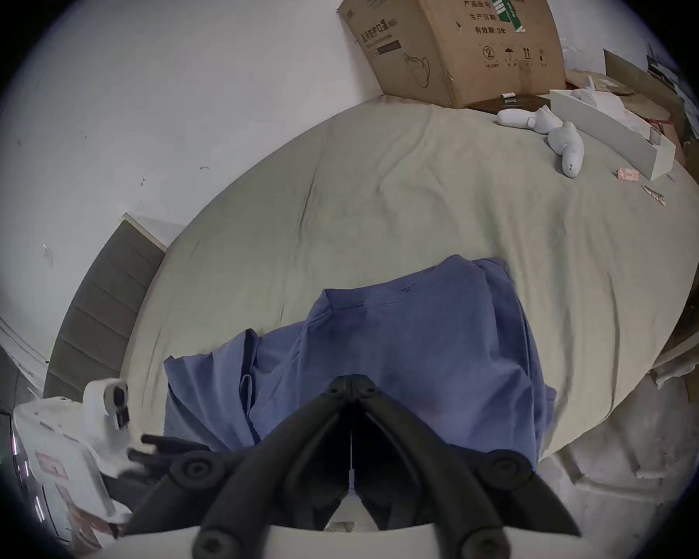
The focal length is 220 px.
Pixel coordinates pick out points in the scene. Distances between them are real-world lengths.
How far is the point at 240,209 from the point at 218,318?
38.7 centimetres

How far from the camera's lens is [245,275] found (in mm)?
351

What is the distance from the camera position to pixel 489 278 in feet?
0.47

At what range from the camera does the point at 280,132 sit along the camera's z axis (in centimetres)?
86.1

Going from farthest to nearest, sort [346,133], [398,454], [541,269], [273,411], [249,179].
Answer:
[249,179] > [346,133] > [273,411] > [541,269] > [398,454]

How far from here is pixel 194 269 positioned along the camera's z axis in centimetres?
51.5

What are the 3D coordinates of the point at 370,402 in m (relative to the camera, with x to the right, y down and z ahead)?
(0.008, 0.046, 0.075)

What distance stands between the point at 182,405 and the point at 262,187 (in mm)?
594

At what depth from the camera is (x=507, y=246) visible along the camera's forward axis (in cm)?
17.5

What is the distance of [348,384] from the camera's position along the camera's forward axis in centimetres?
9.2

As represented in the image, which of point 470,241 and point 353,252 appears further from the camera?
point 353,252

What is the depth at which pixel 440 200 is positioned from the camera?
9.73 inches

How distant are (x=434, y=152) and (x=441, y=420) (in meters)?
0.37

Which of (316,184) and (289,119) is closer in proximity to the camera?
(316,184)

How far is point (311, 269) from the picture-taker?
0.28m

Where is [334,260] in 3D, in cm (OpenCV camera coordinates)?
(-1.8, -2.3, 26.8)

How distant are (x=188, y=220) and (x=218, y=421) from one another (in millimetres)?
1258

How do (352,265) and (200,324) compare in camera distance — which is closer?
(352,265)

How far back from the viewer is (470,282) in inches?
5.56

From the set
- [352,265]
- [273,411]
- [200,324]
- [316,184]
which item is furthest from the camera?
[316,184]

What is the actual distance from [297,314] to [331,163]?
0.37m

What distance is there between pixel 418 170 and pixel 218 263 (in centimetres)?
43.8

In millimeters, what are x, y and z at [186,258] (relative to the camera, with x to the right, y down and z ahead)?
(-562, -78, 631)
